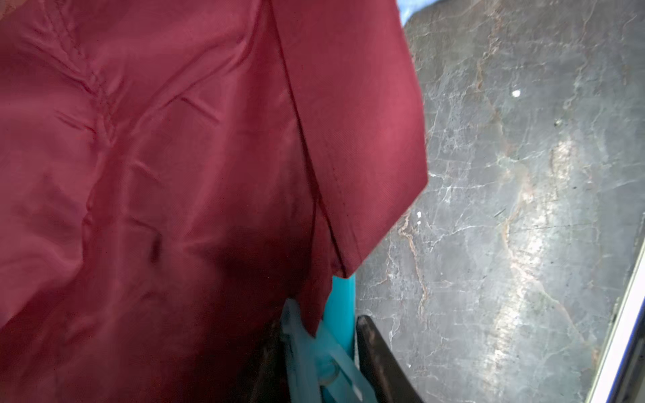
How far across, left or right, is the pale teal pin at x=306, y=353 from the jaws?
Left 0.4 centimetres
